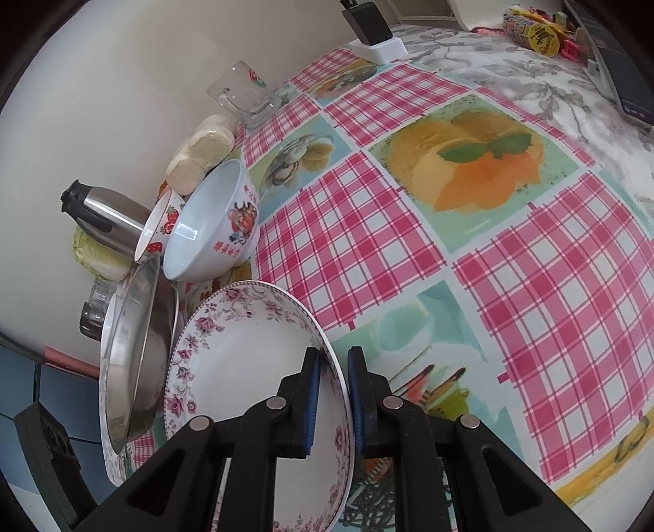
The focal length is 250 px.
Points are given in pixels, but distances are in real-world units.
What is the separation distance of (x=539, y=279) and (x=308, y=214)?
0.518 feet

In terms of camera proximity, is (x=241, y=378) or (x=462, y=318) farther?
(x=241, y=378)

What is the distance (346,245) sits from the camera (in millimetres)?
153

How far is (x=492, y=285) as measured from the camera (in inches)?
3.92

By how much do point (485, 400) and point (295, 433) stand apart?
0.078m

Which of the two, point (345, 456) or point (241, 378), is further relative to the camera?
point (241, 378)

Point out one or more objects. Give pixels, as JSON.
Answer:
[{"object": "steel flask", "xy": [106, 221]}]

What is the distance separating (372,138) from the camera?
17.7 cm

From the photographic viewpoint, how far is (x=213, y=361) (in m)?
0.174

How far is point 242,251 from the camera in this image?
7.04 inches

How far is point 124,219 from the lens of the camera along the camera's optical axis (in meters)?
0.386

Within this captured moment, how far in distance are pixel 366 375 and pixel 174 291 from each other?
193mm

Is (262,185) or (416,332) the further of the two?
(262,185)

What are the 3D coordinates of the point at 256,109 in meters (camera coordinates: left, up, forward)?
(0.118, 0.284, 0.311)

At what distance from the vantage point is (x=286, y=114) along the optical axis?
0.929ft

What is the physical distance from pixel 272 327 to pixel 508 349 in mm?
130

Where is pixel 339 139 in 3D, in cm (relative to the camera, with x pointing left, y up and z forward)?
(-0.7, 13.6, 20.0)

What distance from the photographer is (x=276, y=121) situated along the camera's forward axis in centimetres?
29.5
